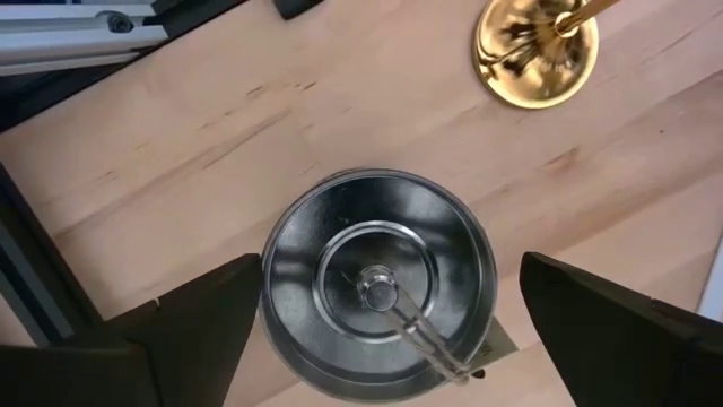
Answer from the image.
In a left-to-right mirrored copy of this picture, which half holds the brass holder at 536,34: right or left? left
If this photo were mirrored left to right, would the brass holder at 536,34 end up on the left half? yes
